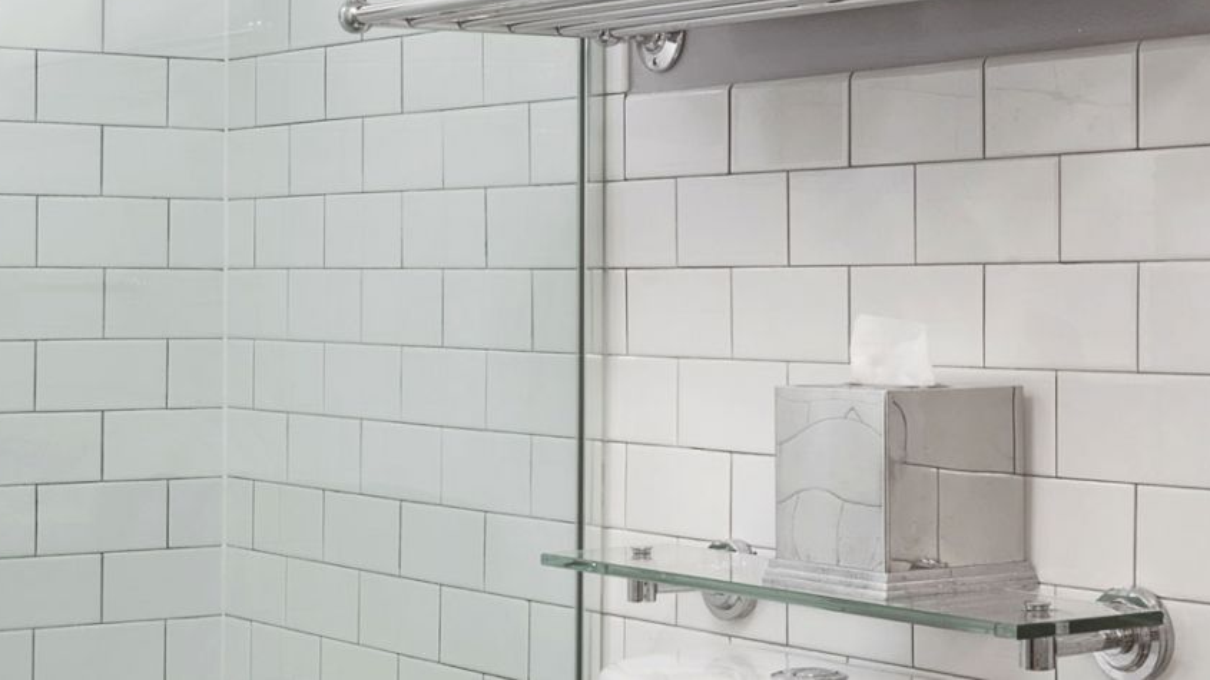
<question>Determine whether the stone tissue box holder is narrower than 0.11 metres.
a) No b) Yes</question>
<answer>a</answer>
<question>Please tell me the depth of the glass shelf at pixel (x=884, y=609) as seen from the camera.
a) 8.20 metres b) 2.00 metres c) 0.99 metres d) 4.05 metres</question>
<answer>b</answer>
